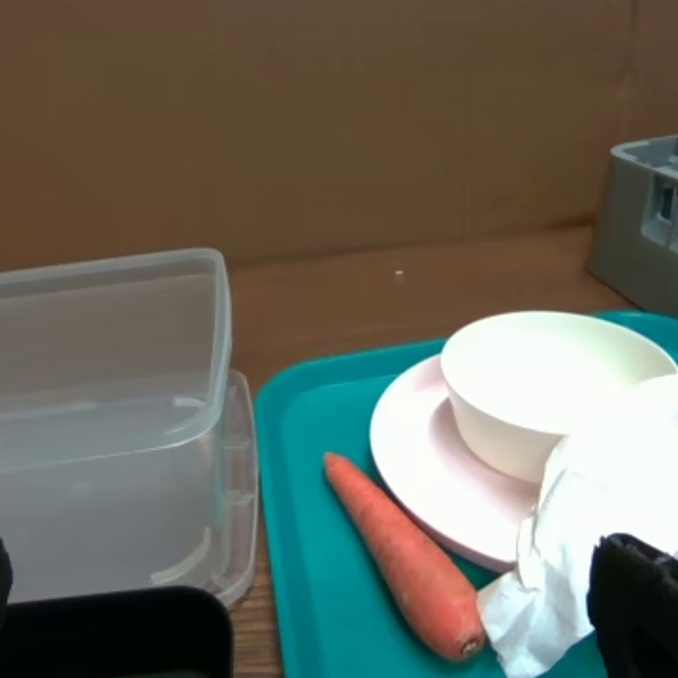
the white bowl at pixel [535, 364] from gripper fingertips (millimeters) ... 271
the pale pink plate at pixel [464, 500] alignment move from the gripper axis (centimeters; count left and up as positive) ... (-8.2, -13.5)
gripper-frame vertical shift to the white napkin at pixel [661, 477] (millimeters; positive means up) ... -85
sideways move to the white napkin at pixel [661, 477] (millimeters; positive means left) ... -146
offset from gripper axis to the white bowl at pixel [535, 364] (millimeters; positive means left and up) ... (-128, -86)
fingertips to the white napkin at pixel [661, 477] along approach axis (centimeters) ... 12.6
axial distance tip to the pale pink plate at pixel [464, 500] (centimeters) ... 17.1
